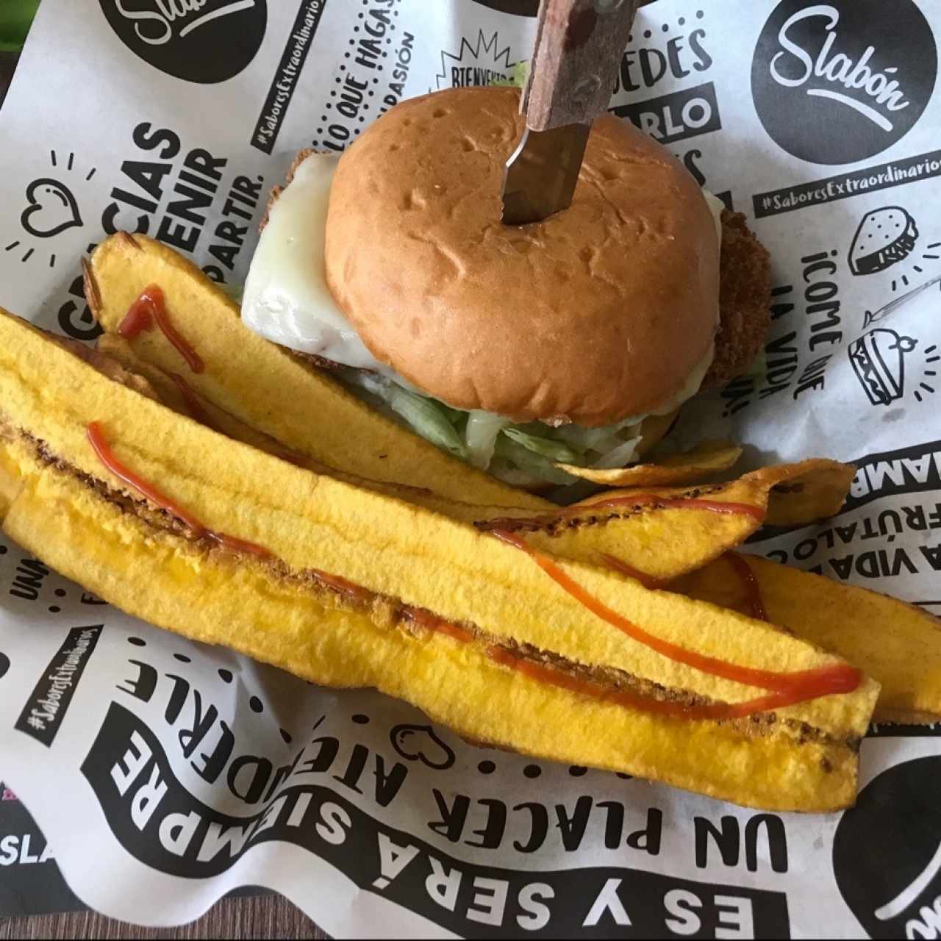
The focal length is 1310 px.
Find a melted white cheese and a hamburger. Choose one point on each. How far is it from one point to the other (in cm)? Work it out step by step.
Melted white cheese: pixel (306, 289), depth ≈ 36.5 cm
Hamburger: pixel (509, 291), depth ≈ 34.1 cm
Offset in the image plane ≈ 5.6 cm
Depth offset = 36.5 − 34.1 = 2.4 cm
Distance = √(offset in the image plane² + depth offset²) = √(5.6² + 2.4²) = 6.1 cm
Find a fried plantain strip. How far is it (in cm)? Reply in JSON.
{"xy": [545, 531], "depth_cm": 31.8}
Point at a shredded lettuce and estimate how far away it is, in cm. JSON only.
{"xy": [503, 434], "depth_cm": 37.1}
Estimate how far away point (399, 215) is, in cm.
35.0
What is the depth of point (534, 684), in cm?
30.5
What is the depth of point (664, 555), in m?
0.312
